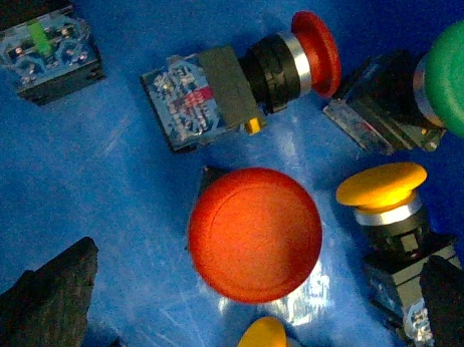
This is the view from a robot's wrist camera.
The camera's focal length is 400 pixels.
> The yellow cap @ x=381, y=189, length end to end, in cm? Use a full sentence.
The real-world length of the yellow cap @ x=381, y=189 comes to approximately 3.7 cm.
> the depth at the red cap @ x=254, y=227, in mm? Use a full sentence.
The red cap @ x=254, y=227 appears at a camera distance of 111 mm.
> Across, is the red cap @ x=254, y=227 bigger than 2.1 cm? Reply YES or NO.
YES.
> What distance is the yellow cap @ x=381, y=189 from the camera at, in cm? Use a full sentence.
The distance from the camera to the yellow cap @ x=381, y=189 is 16.2 cm.
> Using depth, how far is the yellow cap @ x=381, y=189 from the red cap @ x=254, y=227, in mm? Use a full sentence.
The distance of the yellow cap @ x=381, y=189 from the red cap @ x=254, y=227 is about 76 mm.
